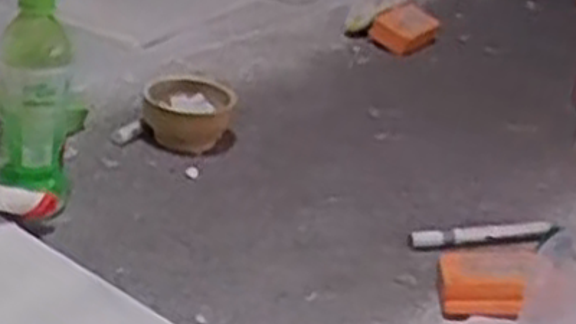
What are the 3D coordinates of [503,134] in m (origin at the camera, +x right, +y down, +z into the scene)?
(0.253, -0.032, 1.239)

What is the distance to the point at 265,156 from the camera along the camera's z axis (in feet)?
3.71

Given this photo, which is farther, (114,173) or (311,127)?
(311,127)

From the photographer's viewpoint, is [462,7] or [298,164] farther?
[462,7]

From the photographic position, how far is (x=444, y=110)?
127.8 cm

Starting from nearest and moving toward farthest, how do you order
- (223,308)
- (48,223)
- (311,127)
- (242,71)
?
1. (223,308)
2. (48,223)
3. (311,127)
4. (242,71)

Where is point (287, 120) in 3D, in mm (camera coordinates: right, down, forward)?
(-1, -49, 1227)

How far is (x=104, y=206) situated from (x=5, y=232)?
5.04 inches

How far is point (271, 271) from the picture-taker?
901mm

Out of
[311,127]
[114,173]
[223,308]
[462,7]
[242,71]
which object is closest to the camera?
[223,308]

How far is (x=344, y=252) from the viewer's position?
937 mm

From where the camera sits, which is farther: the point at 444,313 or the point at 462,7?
the point at 462,7

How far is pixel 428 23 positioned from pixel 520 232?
0.59 meters

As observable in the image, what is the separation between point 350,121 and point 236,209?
0.855 feet

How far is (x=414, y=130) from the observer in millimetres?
1186

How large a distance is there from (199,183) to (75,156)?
0.13 metres

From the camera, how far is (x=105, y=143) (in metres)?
1.09

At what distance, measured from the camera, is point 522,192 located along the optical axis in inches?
42.68

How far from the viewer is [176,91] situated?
44.44 inches

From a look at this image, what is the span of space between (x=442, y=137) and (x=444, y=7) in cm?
59.5

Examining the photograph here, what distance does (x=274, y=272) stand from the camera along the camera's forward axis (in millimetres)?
898

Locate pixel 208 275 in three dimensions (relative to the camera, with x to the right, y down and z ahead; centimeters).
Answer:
(-6.8, 9.7, 87.6)

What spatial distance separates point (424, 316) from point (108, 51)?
622 mm
